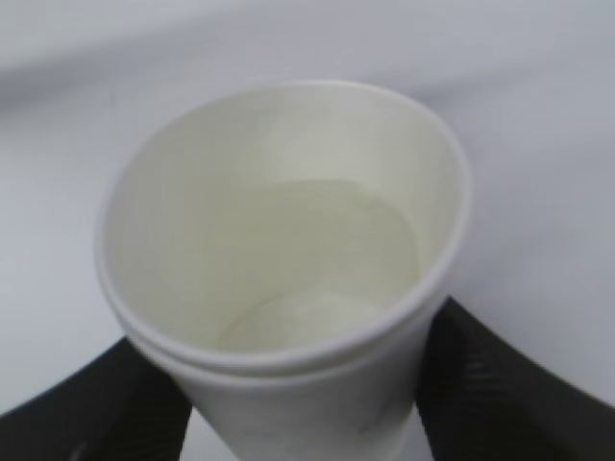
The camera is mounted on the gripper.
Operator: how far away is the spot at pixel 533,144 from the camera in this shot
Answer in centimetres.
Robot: About 28.0 cm from the camera.
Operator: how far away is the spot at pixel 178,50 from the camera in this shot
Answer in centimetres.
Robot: About 40.8 cm from the camera.
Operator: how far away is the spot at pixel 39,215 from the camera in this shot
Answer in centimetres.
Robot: About 28.1 cm from the camera.
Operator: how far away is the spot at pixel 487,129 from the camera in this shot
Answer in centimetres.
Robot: About 29.4 cm from the camera.
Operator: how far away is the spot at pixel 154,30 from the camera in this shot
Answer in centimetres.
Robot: About 43.8 cm from the camera.
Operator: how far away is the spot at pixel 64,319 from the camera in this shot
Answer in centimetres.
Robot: About 22.8 cm from the camera.
